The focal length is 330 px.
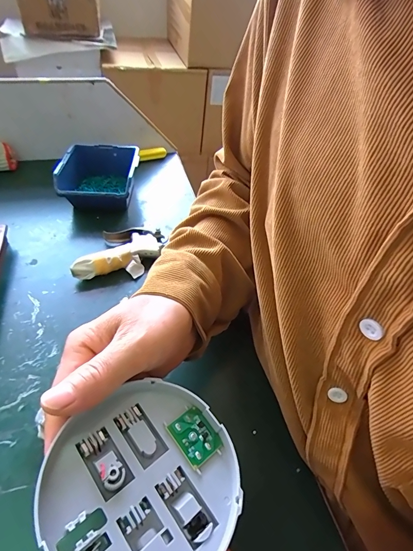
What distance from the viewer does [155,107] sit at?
4.362 feet

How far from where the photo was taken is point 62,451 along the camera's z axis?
7.38 inches

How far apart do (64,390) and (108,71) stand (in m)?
1.336

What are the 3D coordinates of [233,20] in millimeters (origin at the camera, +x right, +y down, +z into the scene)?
(104, -980, 1237)

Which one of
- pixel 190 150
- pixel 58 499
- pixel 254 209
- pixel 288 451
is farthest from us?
pixel 190 150

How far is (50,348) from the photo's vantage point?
340mm

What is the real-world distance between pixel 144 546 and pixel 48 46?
1546 mm

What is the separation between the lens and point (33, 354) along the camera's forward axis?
0.335m

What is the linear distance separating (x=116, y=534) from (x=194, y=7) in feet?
4.894

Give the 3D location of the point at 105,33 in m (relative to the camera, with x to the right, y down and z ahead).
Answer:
(-0.411, -0.989, 1.310)

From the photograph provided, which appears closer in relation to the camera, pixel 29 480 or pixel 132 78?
pixel 29 480

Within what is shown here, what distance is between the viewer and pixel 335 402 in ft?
0.762

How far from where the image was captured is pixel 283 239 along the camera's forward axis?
0.706 feet

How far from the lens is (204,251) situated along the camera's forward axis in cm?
29.1

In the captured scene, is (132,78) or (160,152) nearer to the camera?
(160,152)

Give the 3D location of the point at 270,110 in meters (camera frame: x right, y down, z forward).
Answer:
(0.045, -0.116, 0.228)

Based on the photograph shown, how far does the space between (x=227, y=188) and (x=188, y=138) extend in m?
1.230

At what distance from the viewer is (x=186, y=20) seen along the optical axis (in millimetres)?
1226

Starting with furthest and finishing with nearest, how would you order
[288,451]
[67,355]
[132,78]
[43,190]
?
[132,78] > [43,190] > [288,451] > [67,355]

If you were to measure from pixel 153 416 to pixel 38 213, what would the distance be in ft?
1.350

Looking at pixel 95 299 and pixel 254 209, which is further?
pixel 95 299

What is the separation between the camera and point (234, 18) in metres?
1.234

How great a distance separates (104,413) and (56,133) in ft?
1.867
